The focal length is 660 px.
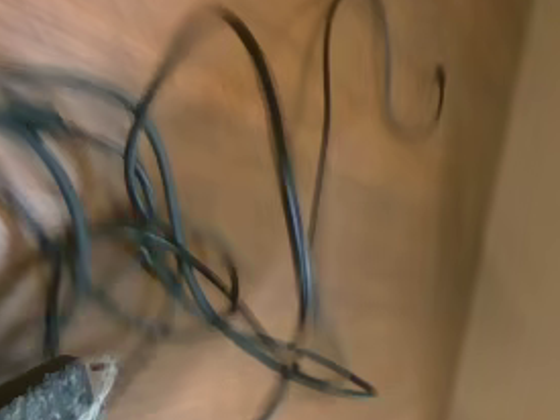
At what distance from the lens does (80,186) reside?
0.273 metres

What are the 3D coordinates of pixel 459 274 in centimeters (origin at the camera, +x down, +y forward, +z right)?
(8.1, 81.1, 22.4)

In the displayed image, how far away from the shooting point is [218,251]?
361 mm

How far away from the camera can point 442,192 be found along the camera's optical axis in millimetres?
686

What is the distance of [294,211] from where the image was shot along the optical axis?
420 mm

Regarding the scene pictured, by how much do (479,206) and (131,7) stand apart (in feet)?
2.117

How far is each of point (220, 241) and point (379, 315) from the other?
0.881 ft

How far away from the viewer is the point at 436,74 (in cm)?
59.9

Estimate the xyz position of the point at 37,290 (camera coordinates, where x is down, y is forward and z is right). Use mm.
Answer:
(29, 268, -86)

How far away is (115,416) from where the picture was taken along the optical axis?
0.319m

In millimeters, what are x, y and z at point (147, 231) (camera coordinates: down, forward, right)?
(9, 310, -56)

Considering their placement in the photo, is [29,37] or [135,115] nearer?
[29,37]

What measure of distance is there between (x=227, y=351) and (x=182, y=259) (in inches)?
3.03

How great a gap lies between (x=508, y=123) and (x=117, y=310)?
28.07 inches

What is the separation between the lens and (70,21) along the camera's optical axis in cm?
25.3

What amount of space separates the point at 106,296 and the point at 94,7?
11.7 cm

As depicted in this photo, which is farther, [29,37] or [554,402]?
[554,402]

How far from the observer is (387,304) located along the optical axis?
23.56 inches

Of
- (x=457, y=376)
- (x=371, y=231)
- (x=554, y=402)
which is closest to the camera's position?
(x=371, y=231)

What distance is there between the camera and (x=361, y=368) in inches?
22.48

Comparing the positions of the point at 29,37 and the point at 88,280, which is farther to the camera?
the point at 88,280

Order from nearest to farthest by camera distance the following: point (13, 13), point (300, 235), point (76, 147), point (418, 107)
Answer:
1. point (13, 13)
2. point (76, 147)
3. point (300, 235)
4. point (418, 107)

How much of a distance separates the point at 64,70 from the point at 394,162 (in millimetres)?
340
